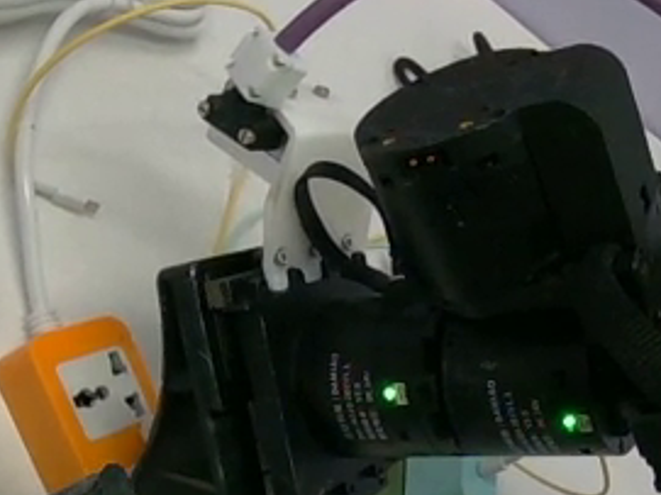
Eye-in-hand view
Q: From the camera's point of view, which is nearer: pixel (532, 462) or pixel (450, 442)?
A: Pixel (450, 442) is closest.
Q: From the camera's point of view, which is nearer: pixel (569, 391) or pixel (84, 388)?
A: Pixel (569, 391) is closest.
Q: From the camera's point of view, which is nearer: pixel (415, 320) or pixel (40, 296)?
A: Pixel (415, 320) is closest.
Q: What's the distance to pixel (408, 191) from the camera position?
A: Maybe 9.7 inches.
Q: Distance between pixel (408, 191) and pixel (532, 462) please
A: Approximately 17.4 inches.
